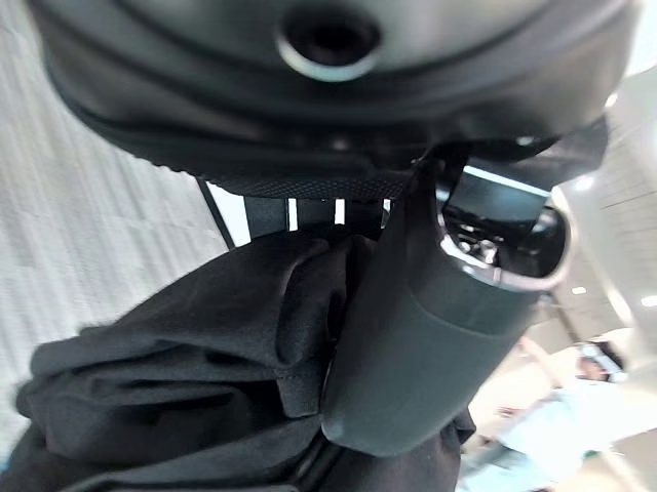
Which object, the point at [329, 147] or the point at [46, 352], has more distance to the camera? the point at [46, 352]
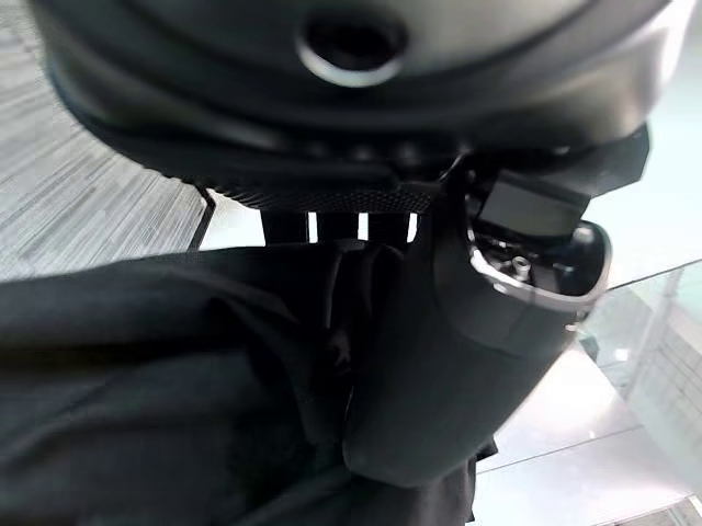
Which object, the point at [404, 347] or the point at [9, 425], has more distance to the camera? the point at [9, 425]
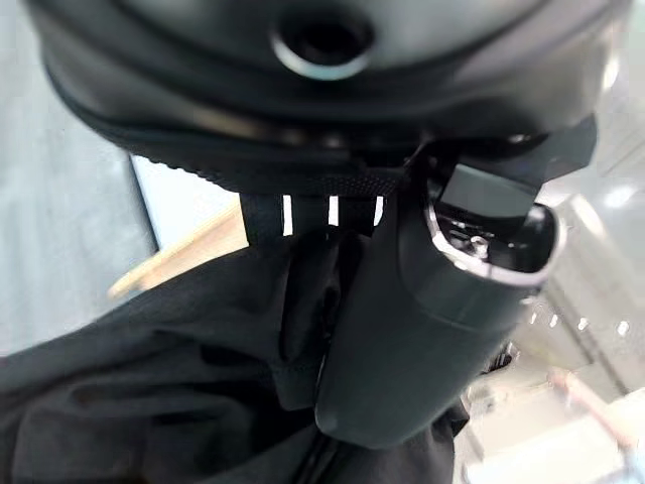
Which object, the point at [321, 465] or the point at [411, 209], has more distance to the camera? the point at [321, 465]
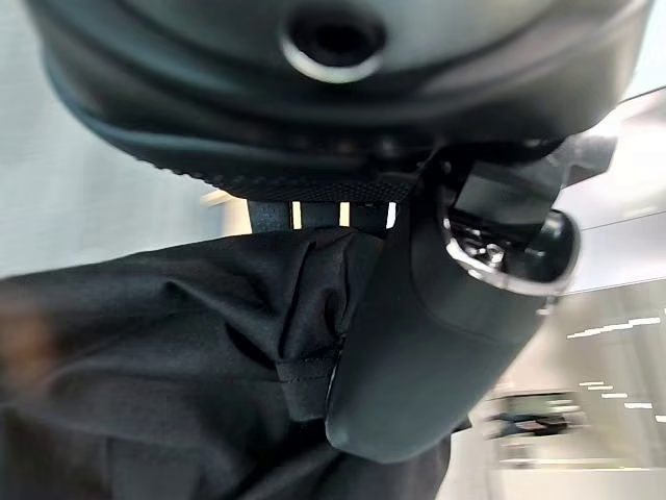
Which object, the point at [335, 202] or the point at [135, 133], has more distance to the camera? the point at [335, 202]
